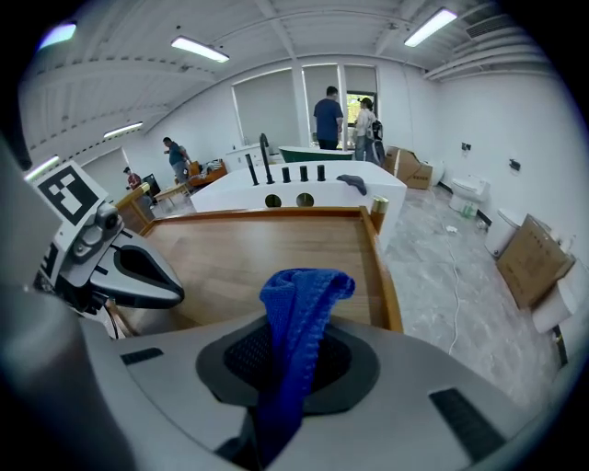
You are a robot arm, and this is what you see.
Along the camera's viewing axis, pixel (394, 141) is 2436 millimeters out.
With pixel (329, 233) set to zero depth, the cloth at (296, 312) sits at -136 millimeters.
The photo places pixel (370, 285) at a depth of 141 millimeters.
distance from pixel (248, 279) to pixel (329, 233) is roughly 138 millimeters
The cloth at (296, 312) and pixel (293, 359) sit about 27 millimeters from each other.
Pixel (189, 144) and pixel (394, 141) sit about 5587 millimeters from each other.
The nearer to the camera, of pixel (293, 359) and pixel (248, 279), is pixel (293, 359).
